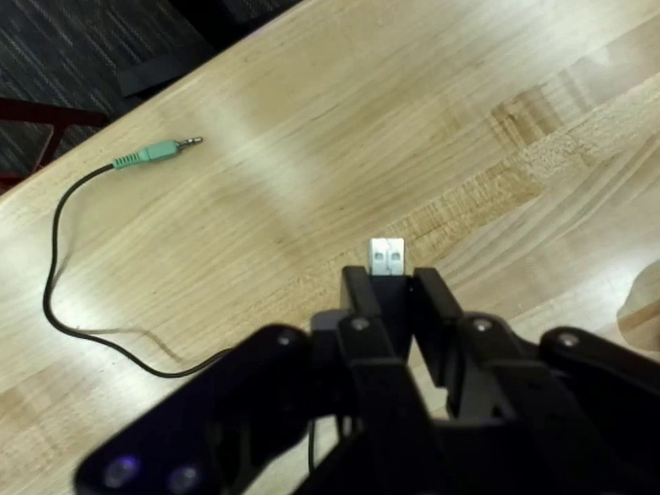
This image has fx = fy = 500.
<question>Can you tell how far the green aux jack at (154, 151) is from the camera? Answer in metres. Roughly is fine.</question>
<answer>around 0.28 metres</answer>
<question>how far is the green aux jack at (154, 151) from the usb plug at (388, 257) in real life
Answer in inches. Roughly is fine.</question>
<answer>around 7 inches</answer>
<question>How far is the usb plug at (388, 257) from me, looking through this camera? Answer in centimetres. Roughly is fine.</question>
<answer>around 17 centimetres</answer>
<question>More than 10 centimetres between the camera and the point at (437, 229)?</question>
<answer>yes</answer>
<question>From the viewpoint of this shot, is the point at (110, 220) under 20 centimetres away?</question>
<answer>no</answer>
